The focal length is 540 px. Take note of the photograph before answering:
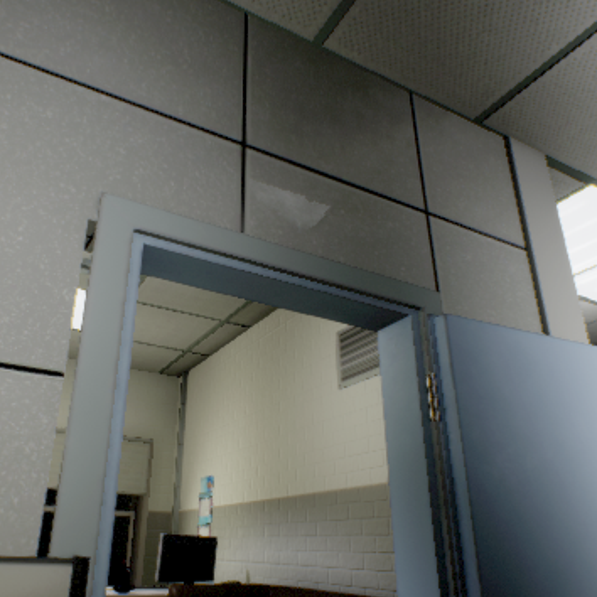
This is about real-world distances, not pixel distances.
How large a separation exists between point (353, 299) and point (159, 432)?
5.12 m

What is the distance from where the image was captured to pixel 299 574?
3845mm

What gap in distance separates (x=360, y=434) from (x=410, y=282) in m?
1.68

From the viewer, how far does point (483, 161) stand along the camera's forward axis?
296 centimetres

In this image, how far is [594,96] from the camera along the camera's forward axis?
2922 millimetres

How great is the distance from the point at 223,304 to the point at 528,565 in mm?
3494

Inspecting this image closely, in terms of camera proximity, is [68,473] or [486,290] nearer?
[68,473]

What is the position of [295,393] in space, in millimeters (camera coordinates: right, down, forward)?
(-43, 798, 4446)

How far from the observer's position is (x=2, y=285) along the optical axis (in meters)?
1.38

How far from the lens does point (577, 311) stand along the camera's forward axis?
2841mm

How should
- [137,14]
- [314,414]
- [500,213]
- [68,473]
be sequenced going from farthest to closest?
[314,414] > [500,213] > [137,14] > [68,473]

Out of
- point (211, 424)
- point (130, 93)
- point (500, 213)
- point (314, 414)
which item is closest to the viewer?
point (130, 93)

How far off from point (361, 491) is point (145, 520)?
11.7 feet

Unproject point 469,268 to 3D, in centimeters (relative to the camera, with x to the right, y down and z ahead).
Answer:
(74, -12, 255)

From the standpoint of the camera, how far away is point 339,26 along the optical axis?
2453 mm

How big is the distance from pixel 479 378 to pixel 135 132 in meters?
1.53

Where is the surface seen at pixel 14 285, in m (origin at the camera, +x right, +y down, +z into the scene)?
(-0.78, -0.03, 1.39)

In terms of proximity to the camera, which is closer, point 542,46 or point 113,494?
point 113,494

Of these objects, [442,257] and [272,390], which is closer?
[442,257]

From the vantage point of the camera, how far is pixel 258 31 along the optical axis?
2.38 metres

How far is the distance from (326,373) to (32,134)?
295 centimetres

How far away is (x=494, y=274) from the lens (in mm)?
2640

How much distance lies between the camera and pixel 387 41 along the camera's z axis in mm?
2541
